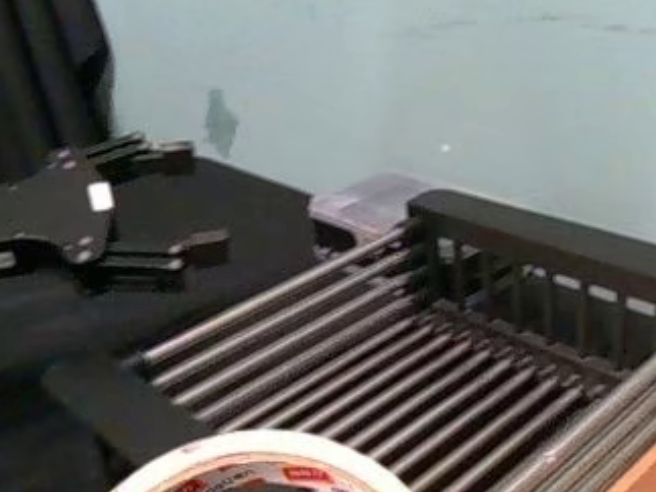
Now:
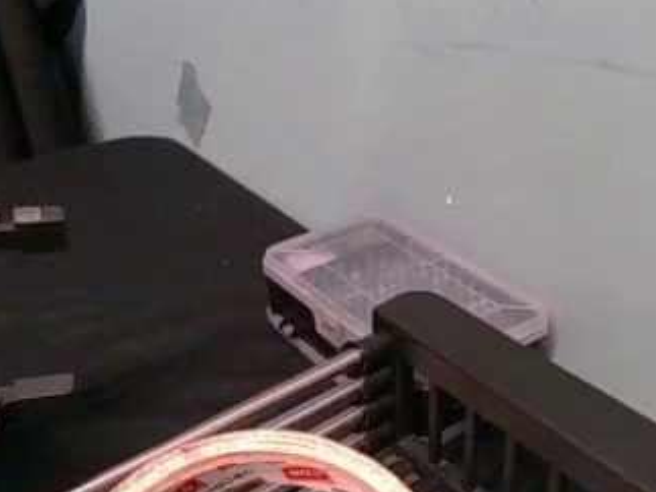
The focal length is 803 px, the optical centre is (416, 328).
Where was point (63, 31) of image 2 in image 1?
[94, 83]
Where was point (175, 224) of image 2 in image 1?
[223, 210]
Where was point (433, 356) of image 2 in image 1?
[457, 223]
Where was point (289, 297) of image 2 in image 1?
[333, 229]
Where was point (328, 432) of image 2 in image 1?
[385, 291]
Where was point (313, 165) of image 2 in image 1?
[332, 147]
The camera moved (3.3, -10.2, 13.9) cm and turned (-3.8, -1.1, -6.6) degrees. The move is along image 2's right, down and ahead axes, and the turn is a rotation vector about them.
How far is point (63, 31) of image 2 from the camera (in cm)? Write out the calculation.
In image 1: (94, 83)
Lens distortion: small
Without the rotation = (94, 83) rotated by (3.8, 1.1, 6.6) degrees = (138, -10)
Parallax in x = 138 - 63 = 75 px
Pixels from centre = 138 - 416 = -278 px
Depth = (focal length * move right - pixels from centre * move ahead) / parallax = (803 * 3.3 - (-278) * 13.9) / 75 = (2649.9 - (-3864.2)) / 75 = 6514.1 / 75 = 86.9 cm
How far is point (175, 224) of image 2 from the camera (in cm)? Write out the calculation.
In image 1: (223, 210)
Lens distortion: small
Without the rotation = (223, 210) rotated by (3.8, 1.1, 6.6) degrees = (255, 135)
Parallax in y = 135 - 224 = -89 px
Pixels from centre = 135 - 328 = -193 px
Depth = (focal length * move down - pixels from centre * move ahead) / parallax = (803 * (-10.2) - (-193) * 13.9) / (-89) = (-8190.6 - (-2682.7)) / (-89) = -5507.9 / (-89) = 61.9 cm
